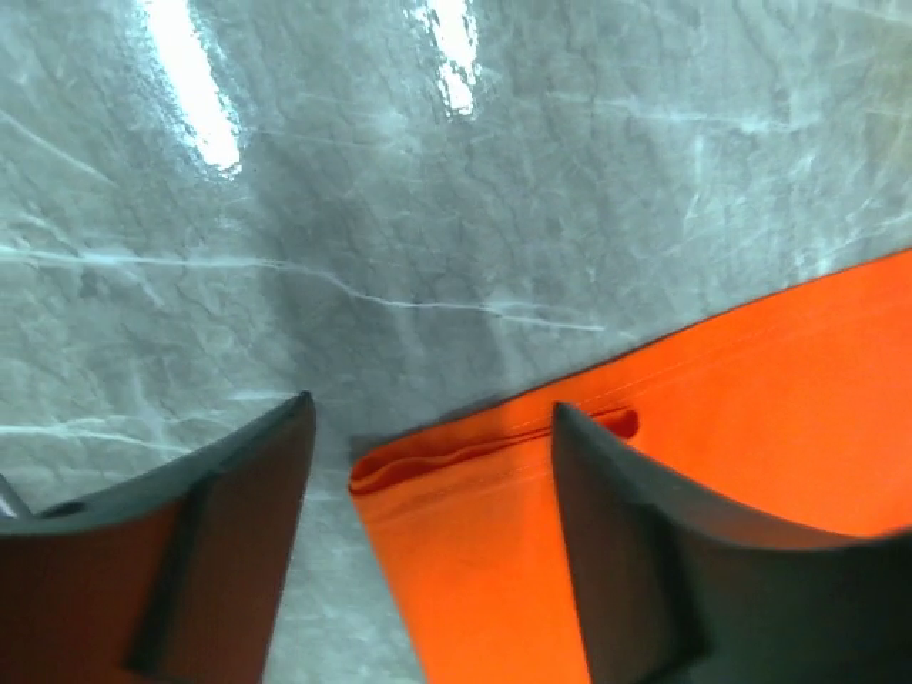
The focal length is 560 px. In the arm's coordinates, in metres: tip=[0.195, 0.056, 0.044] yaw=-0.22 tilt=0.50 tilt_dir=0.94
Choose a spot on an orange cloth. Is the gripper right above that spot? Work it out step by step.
Orange cloth: pixel (777, 402)
Spot straight below the gripper: (412, 353)
Error right in the picture ≈ 0.140 m
Error up in the picture ≈ -0.030 m
Picture right, in the arm's axes = (cos(yaw), sin(yaw)) = (cos(-0.22), sin(-0.22)) = (0.976, -0.218)
Picture up, in the arm's axes = (-sin(yaw), cos(yaw)) = (0.218, 0.976)
Move = error right × picture right + error up × picture up = 0.140 × (0.976, -0.218) + (-0.030) × (0.218, 0.976) = (0.130, -0.060) m
New position = tip + move = (0.195, 0.056) + (0.130, -0.060) = (0.325, -0.004) m
Distance to move = √(0.130² + (-0.060)²) = 0.143 m
Lined up (within 0.02 m)? 0.143 ≥ 0.02, so no
